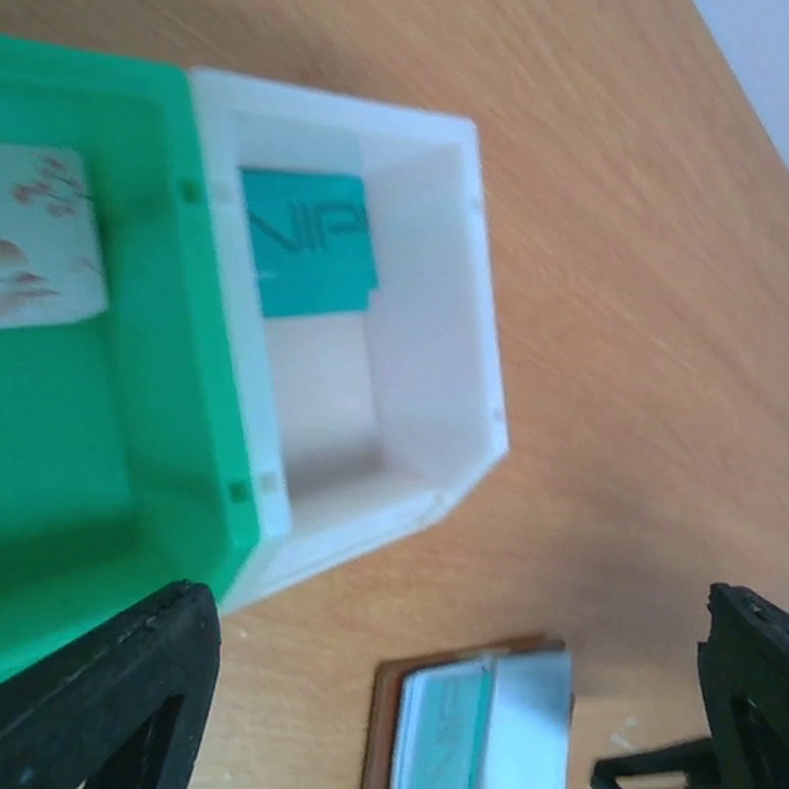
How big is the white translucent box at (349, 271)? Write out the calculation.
Real span ≈ 18.3 cm
Edges: (339, 95), (366, 552)
Span in pixels = √((366 - 339)² + (552 - 95)²) = 458 px
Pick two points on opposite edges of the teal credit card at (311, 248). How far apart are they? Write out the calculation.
Real span ≈ 6.0 cm
Edges: (301, 173), (321, 313)
Span in pixels = √((321 - 301)² + (313 - 173)²) = 141 px
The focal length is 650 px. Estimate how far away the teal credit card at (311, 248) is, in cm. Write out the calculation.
Distance = focal length × real span / span in pixels = 650 × 6.0 / 141 = 27.7 cm
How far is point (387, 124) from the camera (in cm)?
23.7
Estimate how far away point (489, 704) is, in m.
0.380
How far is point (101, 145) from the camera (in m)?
0.201
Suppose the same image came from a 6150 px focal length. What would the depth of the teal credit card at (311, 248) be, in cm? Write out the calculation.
Distance = focal length × real span / span in pixels = 6150 × 6.0 / 141 = 261.7 cm
